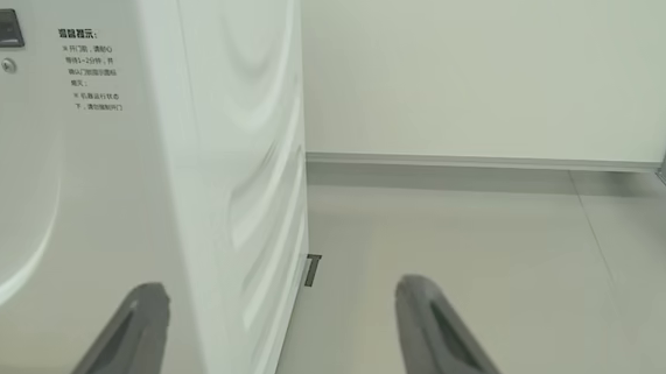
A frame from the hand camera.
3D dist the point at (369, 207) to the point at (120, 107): 29 inches
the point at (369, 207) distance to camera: 40 inches
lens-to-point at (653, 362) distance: 28 inches
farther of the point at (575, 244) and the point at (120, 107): The point at (575, 244)
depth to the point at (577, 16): 35 inches
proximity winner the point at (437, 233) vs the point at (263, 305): The point at (263, 305)
